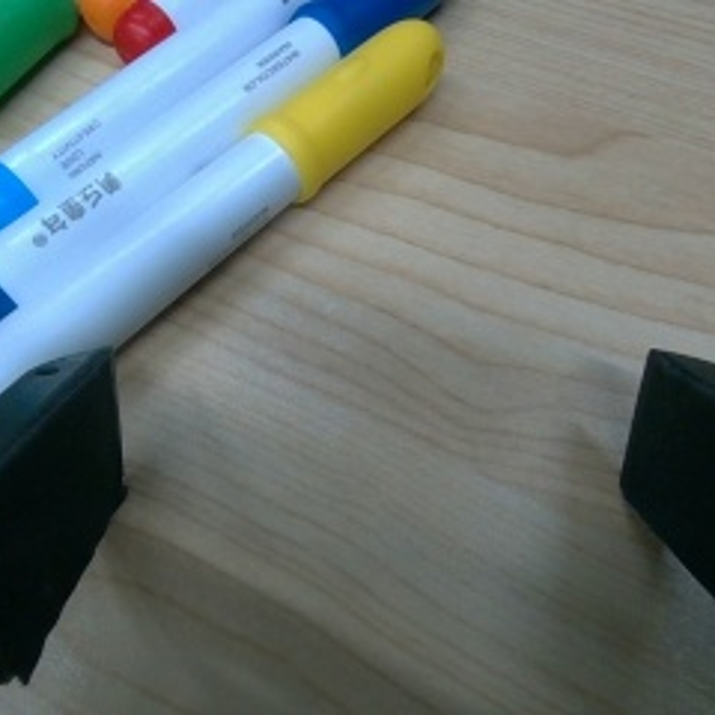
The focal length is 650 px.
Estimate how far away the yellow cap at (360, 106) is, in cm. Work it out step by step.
Actual size: about 1.5 cm
Opposite edges: (334, 69), (381, 134)
Size in the image = sqrt((381 - 334)^2 + (134 - 69)^2) = 80 px
Depth = focal length * actual size / size in the image = 650 * 1.5 / 80 = 12.2 cm
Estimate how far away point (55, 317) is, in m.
0.10
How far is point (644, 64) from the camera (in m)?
0.15
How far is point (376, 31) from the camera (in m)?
0.14
